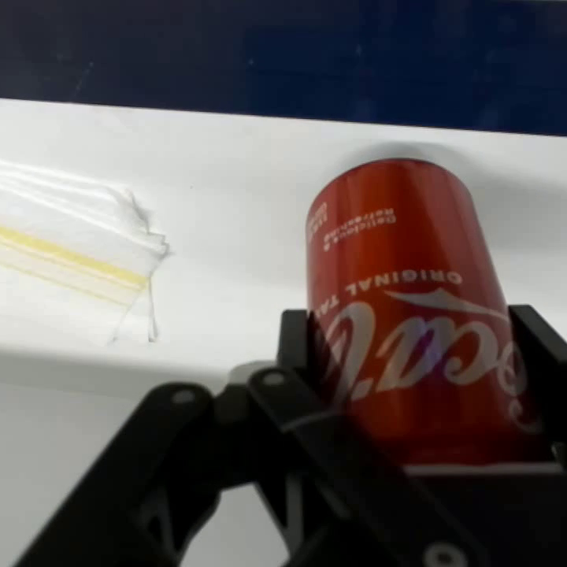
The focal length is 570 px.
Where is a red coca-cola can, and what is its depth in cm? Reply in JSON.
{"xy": [416, 357], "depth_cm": 13.2}
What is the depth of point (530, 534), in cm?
8.3
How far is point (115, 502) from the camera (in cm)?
8.8
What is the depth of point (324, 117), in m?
0.19
